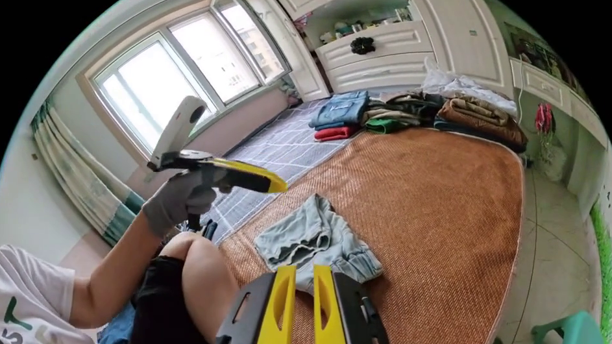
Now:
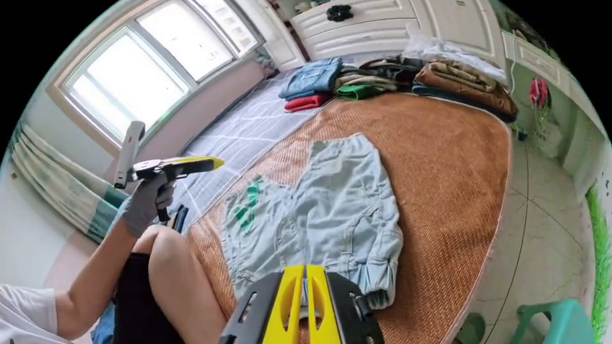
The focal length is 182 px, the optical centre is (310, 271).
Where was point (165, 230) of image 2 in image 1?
[199, 238]
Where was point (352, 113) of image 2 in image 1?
[381, 146]
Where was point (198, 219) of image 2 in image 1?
[231, 234]
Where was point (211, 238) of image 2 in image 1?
[247, 253]
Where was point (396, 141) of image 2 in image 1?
[426, 174]
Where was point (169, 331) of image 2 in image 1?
[198, 342]
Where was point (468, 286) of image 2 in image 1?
[500, 298]
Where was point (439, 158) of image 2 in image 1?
[464, 189]
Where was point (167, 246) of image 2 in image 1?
[204, 254]
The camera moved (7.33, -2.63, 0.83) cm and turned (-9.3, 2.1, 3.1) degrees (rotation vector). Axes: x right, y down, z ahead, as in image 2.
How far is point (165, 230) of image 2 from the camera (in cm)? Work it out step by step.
Same point in image 1: (199, 238)
Lens distortion: too large to triangulate
Depth ≈ 35.9 cm
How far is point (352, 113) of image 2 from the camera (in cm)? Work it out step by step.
Same point in image 1: (381, 146)
Lens distortion: too large to triangulate
Depth ≈ 46.5 cm
